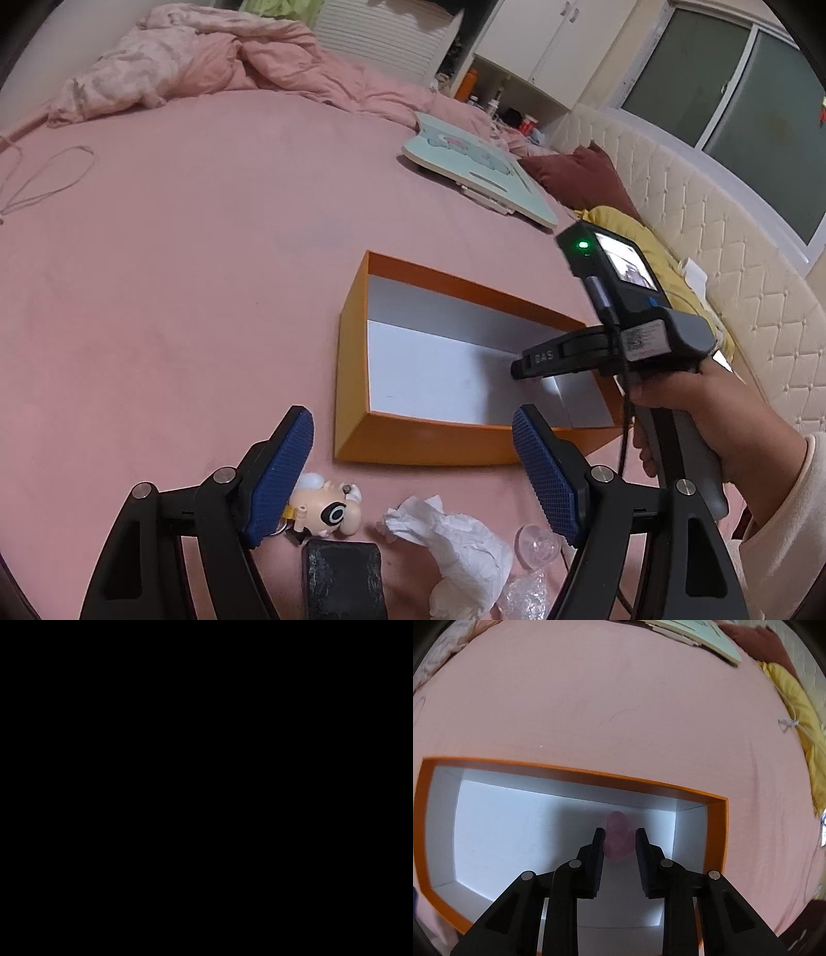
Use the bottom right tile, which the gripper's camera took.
What's the depth of the orange box at (573, 771) in this frame? In mm, please. Roughly is fine. Digits only.
Answer:
71
How far away from the viewer does the point at (525, 847) sit? In mm, please. Roughly is fine. Digits only.
Answer:
115
How far is the point at (510, 726) from where the picture was taken? In mm, please. Roughly is fine. Digits only.
Answer:
134
